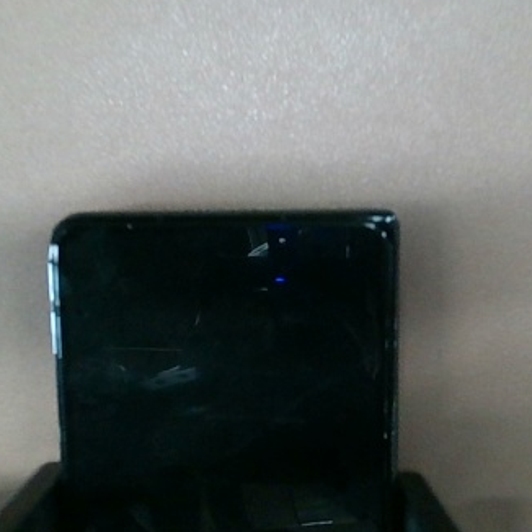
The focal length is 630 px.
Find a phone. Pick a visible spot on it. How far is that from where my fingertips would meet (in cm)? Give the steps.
Where the fingertips would meet: at (233, 486), depth ≈ 16.4 cm
Phone: at (226, 338), depth ≈ 12.7 cm
Forward = object depth − fingertip depth = 12.7 − 16.4 = -3.7 cm
Right of the fingertips ≈ 0.1 cm
Down from the fingertips ≈ -4.4 cm
Total distance = √(forward² + right² + down²) = √((-3.7)² + 0.1² + (-4.4)²) = 5.7 cm
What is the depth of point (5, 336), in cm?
14.2
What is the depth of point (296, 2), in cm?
13.1
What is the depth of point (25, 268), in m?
0.139
